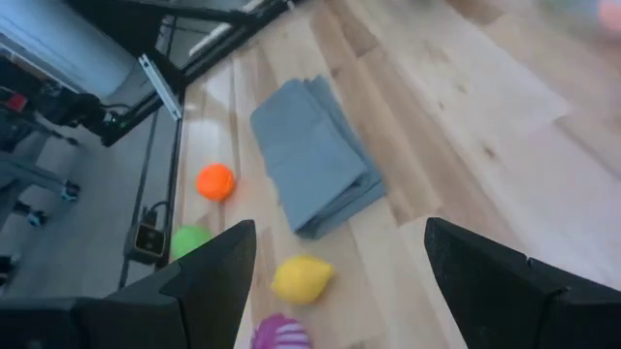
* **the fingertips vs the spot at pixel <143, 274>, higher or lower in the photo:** Higher.
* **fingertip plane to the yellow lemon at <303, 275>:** 13.6 centimetres.
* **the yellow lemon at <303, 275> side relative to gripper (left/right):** Left.
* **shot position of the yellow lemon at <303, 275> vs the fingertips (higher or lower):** Lower.
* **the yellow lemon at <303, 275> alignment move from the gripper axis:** Left: 1.8 centimetres and down: 12.6 centimetres.
